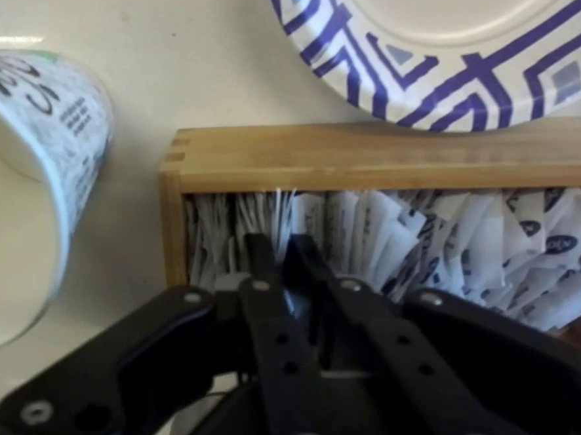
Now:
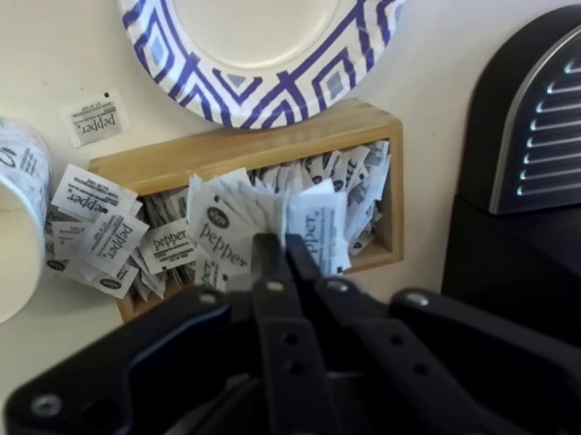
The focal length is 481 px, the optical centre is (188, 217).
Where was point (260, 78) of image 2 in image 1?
[434, 59]
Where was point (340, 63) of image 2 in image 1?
[580, 49]
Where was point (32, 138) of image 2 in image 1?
[93, 89]
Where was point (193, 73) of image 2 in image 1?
[340, 32]
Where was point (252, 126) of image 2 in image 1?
[416, 124]
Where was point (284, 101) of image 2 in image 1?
[475, 95]
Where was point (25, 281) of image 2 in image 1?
[33, 293]
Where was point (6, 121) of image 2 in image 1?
[63, 59]
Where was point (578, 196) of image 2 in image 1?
out of view
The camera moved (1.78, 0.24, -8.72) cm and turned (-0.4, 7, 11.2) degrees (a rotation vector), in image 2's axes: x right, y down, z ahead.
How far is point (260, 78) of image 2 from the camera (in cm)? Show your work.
In image 1: (434, 59)
Lens distortion: small
With the camera's turn undone = (434, 59) rotated by (0.4, -7, -11.2) degrees = (331, 26)
Parallax in x = 331 - 260 = 71 px
Pixels from centre = 331 - 188 = 143 px
Depth = (focal length * move right - pixels from centre * move ahead) / parallax = (481 * 1.78 - 143 * (-8.72)) / 71 = (856.18 - (-1246.96)) / 71 = 2103.14 / 71 = 29.6 cm
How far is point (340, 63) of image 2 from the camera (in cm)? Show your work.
In image 1: (580, 49)
Lens distortion: small
With the camera's turn undone = (580, 49) rotated by (0.4, -7, -11.2) degrees = (456, -3)
Parallax in x = 456 - 340 = 116 px
Pixels from centre = 456 - 188 = 268 px
Depth = (focal length * move right - pixels from centre * move ahead) / parallax = (481 * 1.78 - 268 * (-8.72)) / 116 = (856.18 - (-2336.96)) / 116 = 3193.14 / 116 = 27.5 cm
